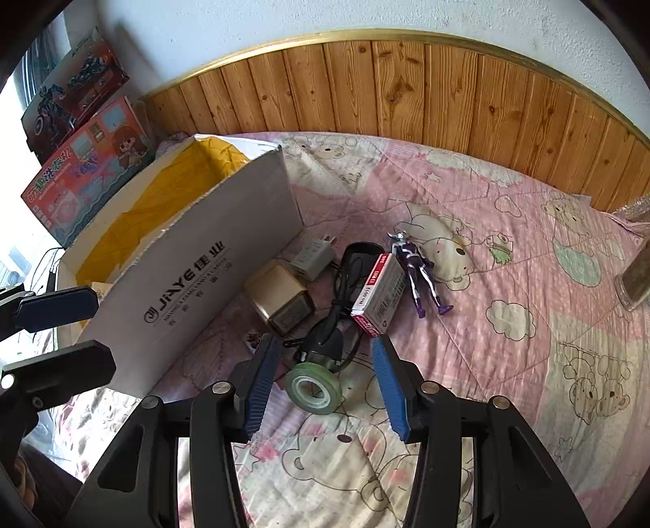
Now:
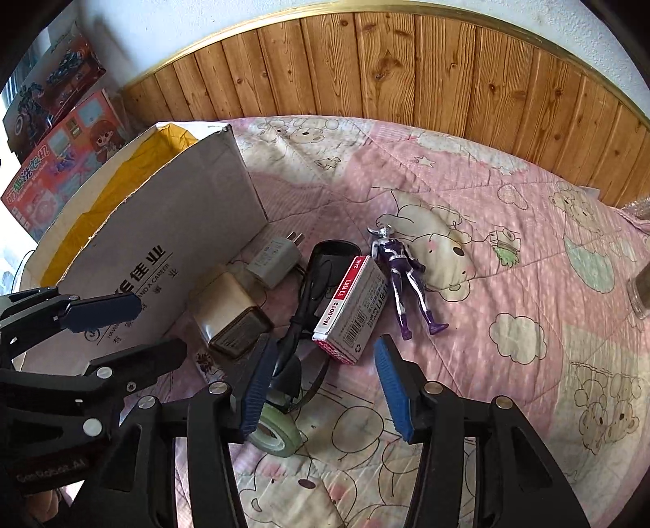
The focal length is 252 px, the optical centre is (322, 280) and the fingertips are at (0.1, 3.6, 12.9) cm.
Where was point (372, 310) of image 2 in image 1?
[395, 295]
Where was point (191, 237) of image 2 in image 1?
[245, 236]
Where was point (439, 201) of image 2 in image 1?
[445, 211]
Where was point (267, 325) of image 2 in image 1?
[311, 309]
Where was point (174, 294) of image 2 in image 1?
[227, 284]
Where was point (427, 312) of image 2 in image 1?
[436, 298]
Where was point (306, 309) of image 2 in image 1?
[344, 294]
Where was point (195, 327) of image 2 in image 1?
[250, 311]
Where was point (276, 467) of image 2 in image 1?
[318, 426]
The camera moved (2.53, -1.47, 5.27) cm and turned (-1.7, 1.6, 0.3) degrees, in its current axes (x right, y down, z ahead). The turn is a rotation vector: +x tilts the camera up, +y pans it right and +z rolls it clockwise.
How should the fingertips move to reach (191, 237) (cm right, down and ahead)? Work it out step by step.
In image 1: (245, 236)
Lens distortion: too large to triangulate
Estimated depth ≈ 19.5 cm
Right of the camera ≈ -11.4 cm
Down from the camera ≈ -3.7 cm
From the fingertips = (right, down, depth) − fingertips = (-11.4, -3.7, 19.5) − (0.1, 3.6, 12.9) = (-11.5, -7.3, 6.6) cm
Would the fingertips close on that exact spot? no
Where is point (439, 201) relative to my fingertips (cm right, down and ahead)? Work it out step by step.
In image 1: (445, 211)
Lens distortion: too large to triangulate
Estimated depth ≈ 23.5 cm
Right of the camera ≈ 12.4 cm
Down from the camera ≈ -8.4 cm
From the fingertips = (right, down, depth) − fingertips = (12.4, -8.4, 23.5) − (0.1, 3.6, 12.9) = (12.3, -12.0, 10.6) cm
Would the fingertips close on that exact spot? no
